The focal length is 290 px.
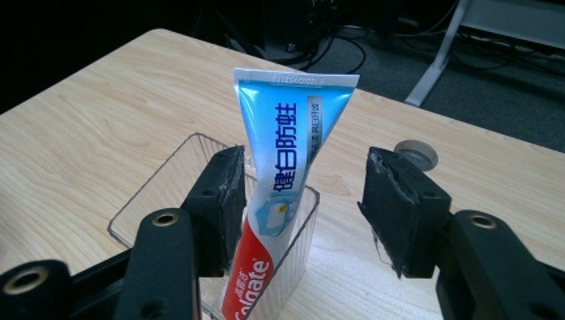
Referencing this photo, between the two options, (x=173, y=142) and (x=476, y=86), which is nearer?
(x=173, y=142)

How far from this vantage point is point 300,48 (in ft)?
5.242

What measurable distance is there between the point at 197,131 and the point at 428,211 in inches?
13.88

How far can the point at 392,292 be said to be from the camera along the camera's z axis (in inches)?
9.70

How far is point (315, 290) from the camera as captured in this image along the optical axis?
0.825ft

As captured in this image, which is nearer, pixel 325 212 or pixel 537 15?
pixel 325 212

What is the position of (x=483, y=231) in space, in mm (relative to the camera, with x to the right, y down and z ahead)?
(44, 16, 63)

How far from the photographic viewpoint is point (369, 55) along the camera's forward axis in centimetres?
159.7

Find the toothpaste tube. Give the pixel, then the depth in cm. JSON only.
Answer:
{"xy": [283, 194], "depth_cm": 14.1}

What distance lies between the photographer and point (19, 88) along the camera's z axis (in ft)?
2.275

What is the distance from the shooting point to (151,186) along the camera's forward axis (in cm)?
20.0

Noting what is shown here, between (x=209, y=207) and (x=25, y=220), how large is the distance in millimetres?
360

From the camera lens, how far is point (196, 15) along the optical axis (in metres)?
1.255

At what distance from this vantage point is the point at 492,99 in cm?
132.8

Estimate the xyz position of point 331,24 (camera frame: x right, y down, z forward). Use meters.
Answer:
(0.280, -0.770, 1.647)

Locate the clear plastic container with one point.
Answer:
(143, 200)

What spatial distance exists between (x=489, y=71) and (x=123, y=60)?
1.660m

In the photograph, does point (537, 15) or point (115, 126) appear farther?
point (537, 15)

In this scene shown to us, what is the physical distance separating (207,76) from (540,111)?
149.4 centimetres
